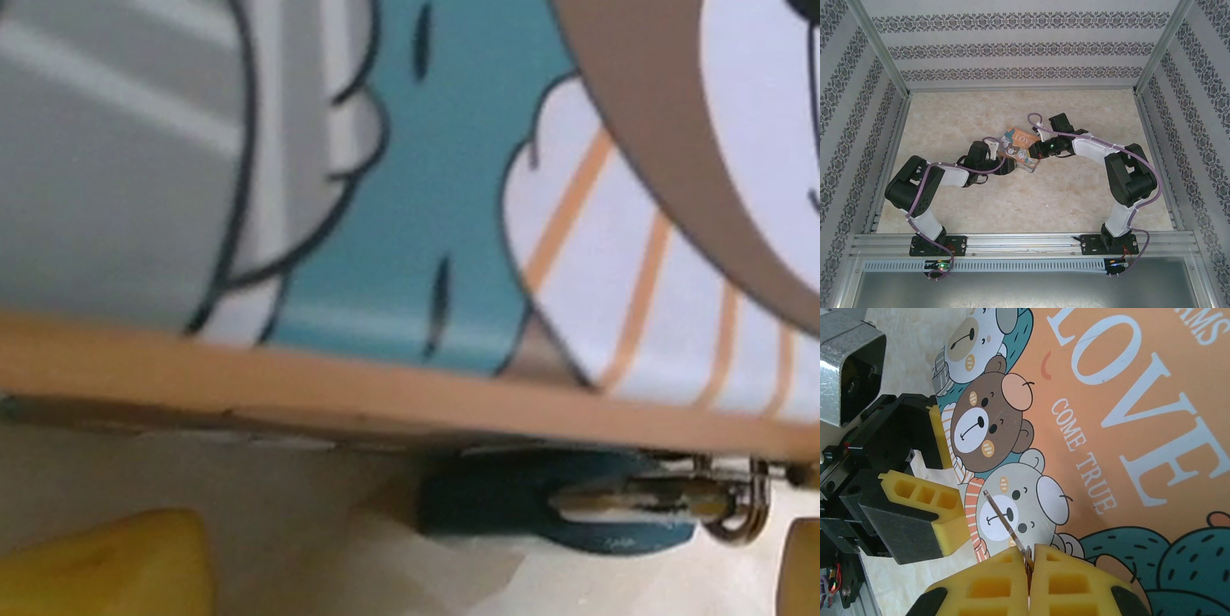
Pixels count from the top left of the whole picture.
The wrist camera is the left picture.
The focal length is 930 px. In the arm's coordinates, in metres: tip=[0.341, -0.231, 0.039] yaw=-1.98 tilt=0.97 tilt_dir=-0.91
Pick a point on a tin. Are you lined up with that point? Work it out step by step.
Tin: at (460, 122)
Where the gripper would land if lowered vertically: (381, 561)
Error right in the picture ≈ -0.036 m (measured parallel to the ground, though from here the point appears right of the landing spot)
Error up in the picture ≈ 0.020 m
Picture right, in the arm's axes = (cos(yaw), sin(yaw)) = (cos(-1.98), sin(-1.98)) = (-0.398, -0.917)
Picture up, in the arm's axes = (-sin(yaw), cos(yaw)) = (0.917, -0.398)
Move = error right × picture right + error up × picture up = -0.036 × (-0.398, -0.917) + 0.020 × (0.917, -0.398) = (0.033, 0.025) m
Target = tip + move = (0.341, -0.231) + (0.033, 0.025) = (0.374, -0.206) m
Length of the move = √(0.033² + 0.025²) = 0.041 m
Lined up (within 0.02 m)? 0.041 ≥ 0.02, so no
